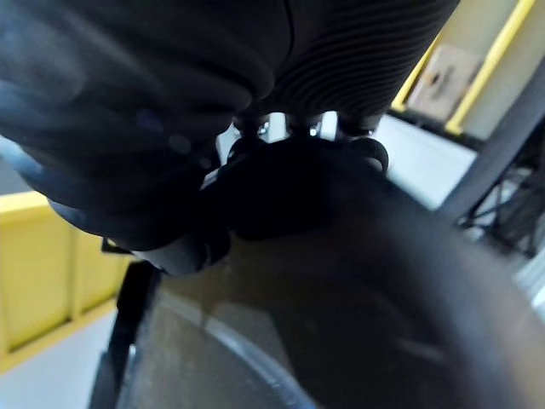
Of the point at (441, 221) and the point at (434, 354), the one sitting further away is the point at (441, 221).
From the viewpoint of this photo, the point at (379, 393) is 7.1 centimetres away.
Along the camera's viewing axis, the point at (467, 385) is 10.1 centimetres out.
